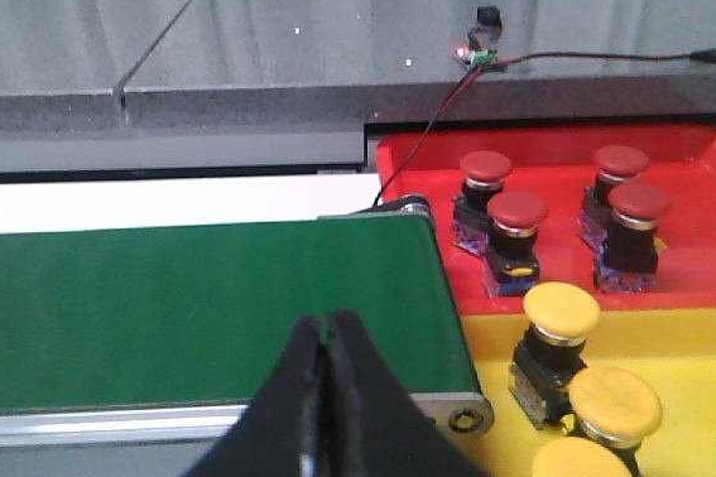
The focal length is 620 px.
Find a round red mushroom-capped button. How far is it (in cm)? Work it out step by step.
Location: (522, 210)
Edge pixels: (488, 210), (547, 210)
Span in pixels = 547 - 488 = 59 px
Real span: about 3.7 cm
Depth = focal length * real span / span in pixels = 620 * 3.7 / 59 = 38.9 cm
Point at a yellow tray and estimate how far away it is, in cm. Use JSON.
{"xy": [678, 348], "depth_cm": 39.2}
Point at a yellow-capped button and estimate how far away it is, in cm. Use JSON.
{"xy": [577, 475], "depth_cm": 24.5}
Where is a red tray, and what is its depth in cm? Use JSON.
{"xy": [552, 157], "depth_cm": 60.1}
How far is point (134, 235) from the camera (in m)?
0.41
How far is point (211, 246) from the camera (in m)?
0.40
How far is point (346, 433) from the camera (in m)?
0.08
